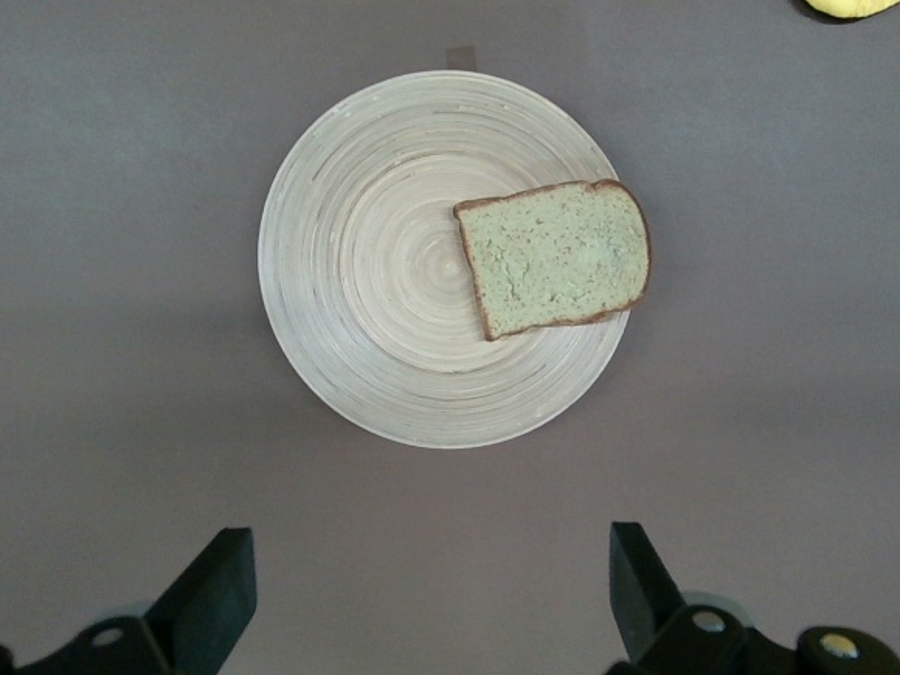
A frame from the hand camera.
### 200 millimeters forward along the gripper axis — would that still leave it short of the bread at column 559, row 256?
Yes

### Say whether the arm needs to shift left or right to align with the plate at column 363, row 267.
Left

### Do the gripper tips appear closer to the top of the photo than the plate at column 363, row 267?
No

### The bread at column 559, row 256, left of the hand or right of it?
Right

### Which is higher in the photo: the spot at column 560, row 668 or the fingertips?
The fingertips

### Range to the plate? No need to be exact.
Approximately 510 millimeters

